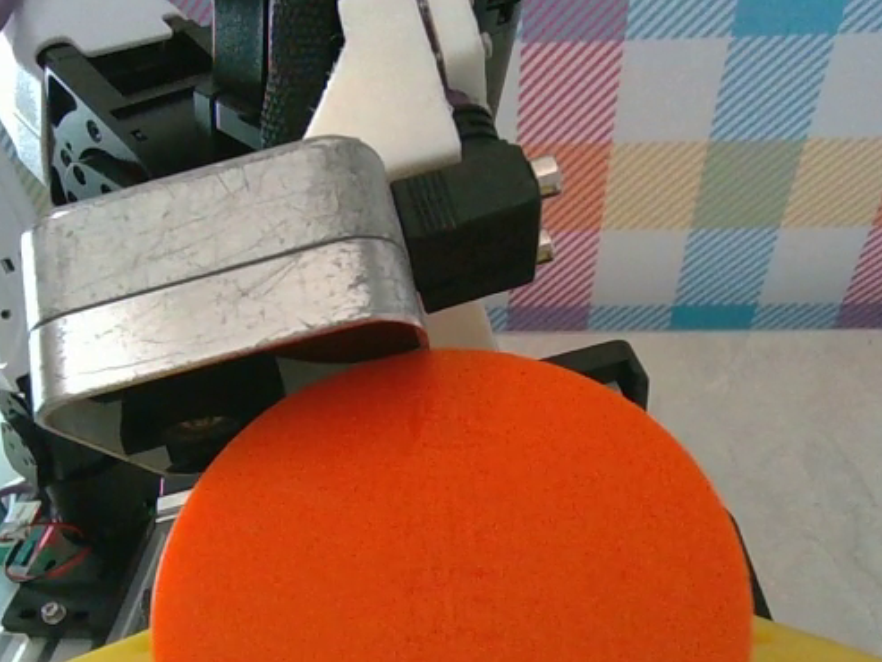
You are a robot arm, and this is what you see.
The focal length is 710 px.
Question: If the robot must leave behind whichever item appears nearer the top of the photo, which of the white block located at (399, 58) or the black plug does it take?
Answer: the black plug

Question: If this photo were turned upside down, which would then appear lower in it: the black plug or the white block located at (399, 58)?
Answer: the white block

